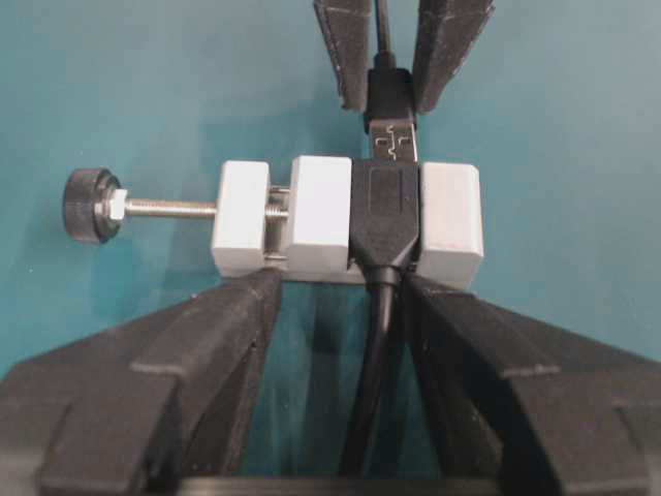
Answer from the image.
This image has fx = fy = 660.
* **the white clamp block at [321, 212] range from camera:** 5.9 inches
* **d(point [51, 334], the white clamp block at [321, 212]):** 2.9 inches
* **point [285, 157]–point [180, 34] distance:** 2.3 inches
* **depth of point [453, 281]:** 6.5 inches
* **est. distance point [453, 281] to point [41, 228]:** 4.3 inches
